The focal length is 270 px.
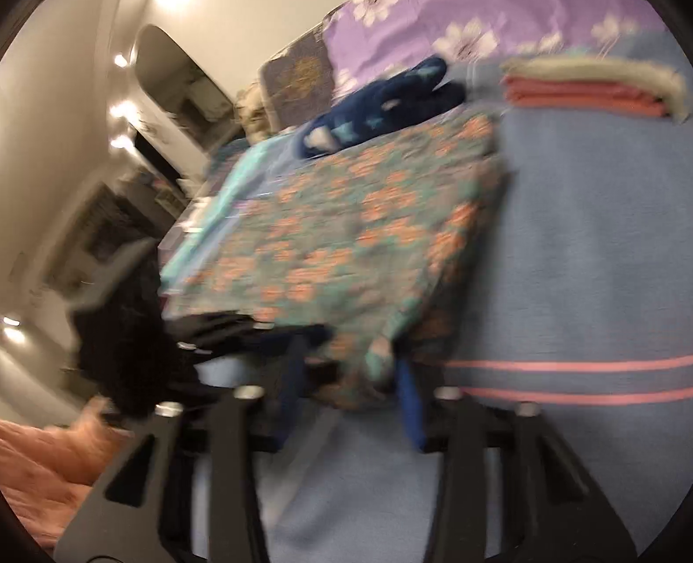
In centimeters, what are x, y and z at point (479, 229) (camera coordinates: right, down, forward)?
(8.3, -3.2, 15.2)

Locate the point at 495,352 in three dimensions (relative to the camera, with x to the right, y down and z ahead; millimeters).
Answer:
(70, 34, 109)

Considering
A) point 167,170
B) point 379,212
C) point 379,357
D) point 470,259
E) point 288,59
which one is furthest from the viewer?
point 167,170

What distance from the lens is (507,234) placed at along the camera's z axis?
137 mm

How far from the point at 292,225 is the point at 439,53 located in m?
0.847

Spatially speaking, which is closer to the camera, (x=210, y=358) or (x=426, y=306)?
(x=426, y=306)

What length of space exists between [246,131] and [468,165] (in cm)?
159.7

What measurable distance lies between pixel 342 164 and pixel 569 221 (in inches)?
11.73

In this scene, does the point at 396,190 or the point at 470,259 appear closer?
the point at 470,259

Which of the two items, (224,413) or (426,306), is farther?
(426,306)

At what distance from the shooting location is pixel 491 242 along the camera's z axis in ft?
0.464

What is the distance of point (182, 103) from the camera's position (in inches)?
108.89

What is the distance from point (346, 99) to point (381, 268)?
37.7cm

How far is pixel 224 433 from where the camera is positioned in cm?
6.2

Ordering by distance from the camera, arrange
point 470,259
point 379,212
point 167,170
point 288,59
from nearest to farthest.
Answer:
1. point 470,259
2. point 379,212
3. point 288,59
4. point 167,170

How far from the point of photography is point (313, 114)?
3.613 feet

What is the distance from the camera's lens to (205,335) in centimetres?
18.1

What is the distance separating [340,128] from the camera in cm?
41.8

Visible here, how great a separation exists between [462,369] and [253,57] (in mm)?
1861

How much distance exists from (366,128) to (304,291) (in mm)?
295

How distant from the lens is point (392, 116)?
315mm

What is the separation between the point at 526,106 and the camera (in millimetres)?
196

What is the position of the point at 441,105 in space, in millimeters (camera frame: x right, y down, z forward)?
(145, -267, 328)
